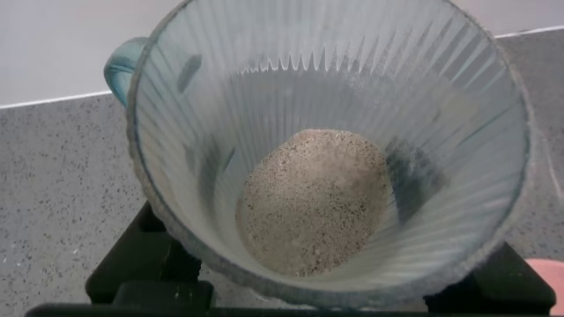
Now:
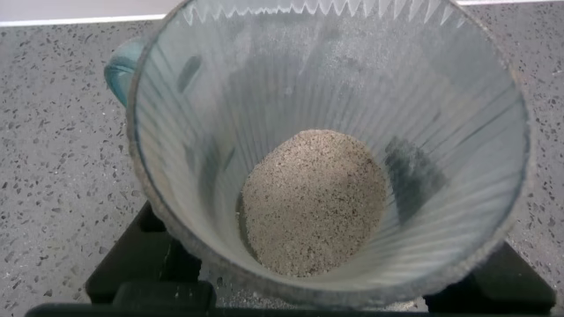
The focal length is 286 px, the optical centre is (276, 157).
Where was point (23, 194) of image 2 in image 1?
[128, 194]
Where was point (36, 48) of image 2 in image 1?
[119, 107]
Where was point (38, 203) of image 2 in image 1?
[137, 199]
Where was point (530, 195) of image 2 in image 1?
hidden
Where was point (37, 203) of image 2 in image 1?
[137, 199]
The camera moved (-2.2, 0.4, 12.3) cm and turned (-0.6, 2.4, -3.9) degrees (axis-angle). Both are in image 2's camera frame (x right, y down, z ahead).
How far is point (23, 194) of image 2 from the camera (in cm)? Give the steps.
Match in image 1: (128, 194)
Lens distortion: small
With the camera's turn undone = (128, 194) rotated by (0.6, -2.4, 3.9) degrees = (111, 181)
Disparity in x = 111 - 23 = 88 px
Pixels from centre = 111 - 276 = -165 px
Depth = (focal length * move right - pixels from centre * move ahead) / disparity = (286 * (-2.2) - (-165) * 12.3) / 88 = (-629.2 - (-2029.5)) / 88 = 1400.3 / 88 = 15.9 cm
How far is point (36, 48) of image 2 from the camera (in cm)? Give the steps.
Match in image 1: (119, 107)
Lens distortion: small
With the camera's turn undone = (119, 107) rotated by (0.6, -2.4, 3.9) degrees = (107, 91)
Disparity in x = 107 - 36 = 71 px
Pixels from centre = 107 - 276 = -169 px
Depth = (focal length * move right - pixels from centre * move ahead) / disparity = (286 * (-2.2) - (-169) * 12.3) / 71 = (-629.2 - (-2078.7)) / 71 = 1449.5 / 71 = 20.4 cm
